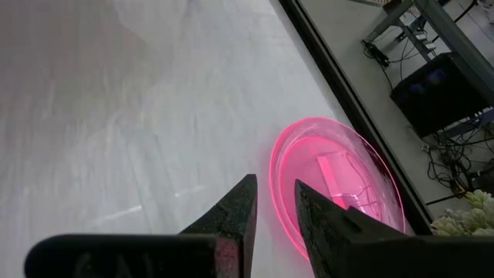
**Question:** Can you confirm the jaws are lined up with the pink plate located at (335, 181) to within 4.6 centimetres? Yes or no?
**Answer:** No.

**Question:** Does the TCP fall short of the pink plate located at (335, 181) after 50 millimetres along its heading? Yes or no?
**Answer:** Yes.

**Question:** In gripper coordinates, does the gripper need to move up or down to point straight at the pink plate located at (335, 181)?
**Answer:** Down.

